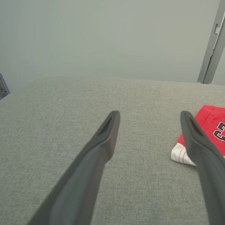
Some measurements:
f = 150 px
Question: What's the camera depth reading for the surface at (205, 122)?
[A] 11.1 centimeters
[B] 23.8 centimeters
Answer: B

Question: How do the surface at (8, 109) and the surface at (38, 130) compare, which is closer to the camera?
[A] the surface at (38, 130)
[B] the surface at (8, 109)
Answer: A

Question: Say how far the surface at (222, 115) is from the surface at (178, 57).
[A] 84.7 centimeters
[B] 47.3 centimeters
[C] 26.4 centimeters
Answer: B

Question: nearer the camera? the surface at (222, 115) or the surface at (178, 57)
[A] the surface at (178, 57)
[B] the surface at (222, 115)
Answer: B

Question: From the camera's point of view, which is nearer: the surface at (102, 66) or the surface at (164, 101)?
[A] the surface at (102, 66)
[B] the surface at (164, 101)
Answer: B

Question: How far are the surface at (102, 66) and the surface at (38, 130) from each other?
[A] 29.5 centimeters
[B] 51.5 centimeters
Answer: B

